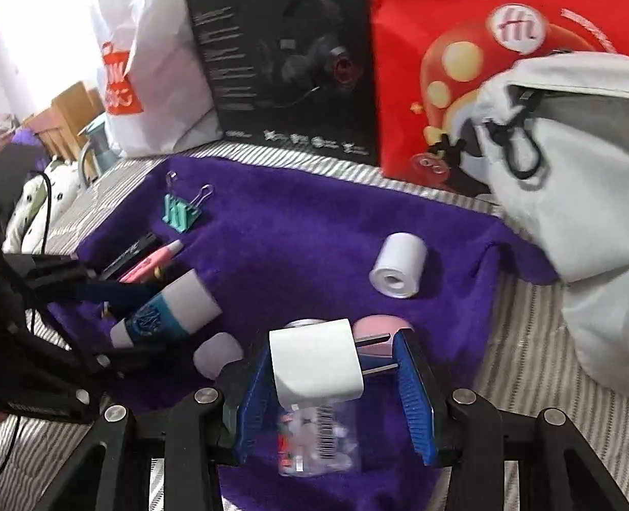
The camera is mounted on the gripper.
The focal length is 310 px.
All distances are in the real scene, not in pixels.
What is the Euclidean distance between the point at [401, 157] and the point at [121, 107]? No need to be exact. 34 cm.
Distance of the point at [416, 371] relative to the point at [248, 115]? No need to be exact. 33 cm.
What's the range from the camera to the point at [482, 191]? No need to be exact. 23 cm.
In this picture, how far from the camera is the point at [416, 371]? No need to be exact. 9 cm.
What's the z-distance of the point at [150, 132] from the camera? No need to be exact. 35 cm.
